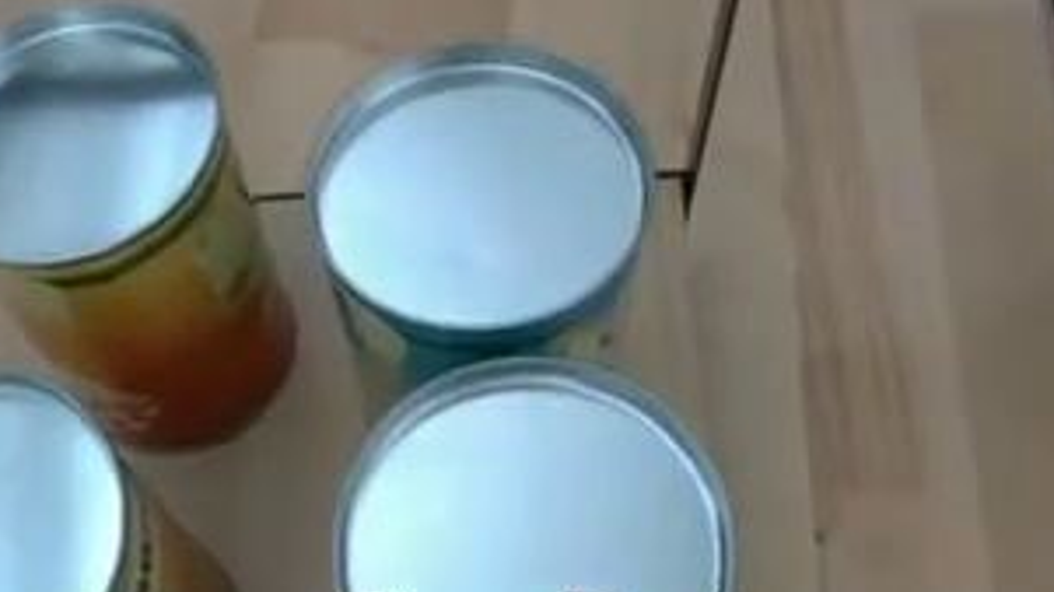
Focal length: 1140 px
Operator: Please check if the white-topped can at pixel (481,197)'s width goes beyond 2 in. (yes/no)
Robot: Yes
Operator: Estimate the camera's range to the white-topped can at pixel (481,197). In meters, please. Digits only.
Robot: 0.223
